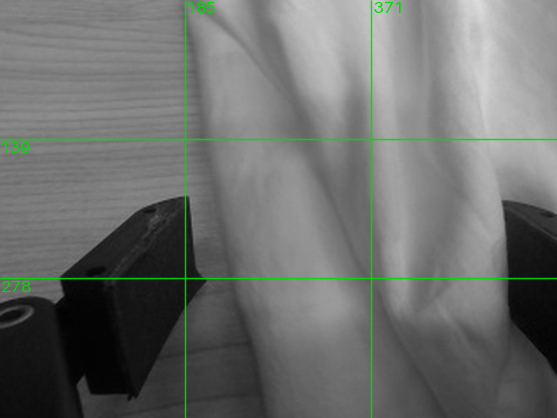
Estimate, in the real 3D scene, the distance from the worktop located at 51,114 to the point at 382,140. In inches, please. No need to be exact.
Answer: 4 inches
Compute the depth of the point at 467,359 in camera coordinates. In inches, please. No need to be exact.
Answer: 3 inches
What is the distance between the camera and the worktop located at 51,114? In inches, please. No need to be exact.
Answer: 5 inches
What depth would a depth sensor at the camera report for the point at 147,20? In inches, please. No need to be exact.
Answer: 6 inches
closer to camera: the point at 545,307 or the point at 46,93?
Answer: The point at 545,307
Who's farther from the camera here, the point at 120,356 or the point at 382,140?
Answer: The point at 382,140
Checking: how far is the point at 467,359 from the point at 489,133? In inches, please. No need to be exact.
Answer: 3 inches
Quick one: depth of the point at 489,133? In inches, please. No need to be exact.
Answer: 5 inches
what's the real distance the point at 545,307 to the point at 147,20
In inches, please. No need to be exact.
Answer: 6 inches
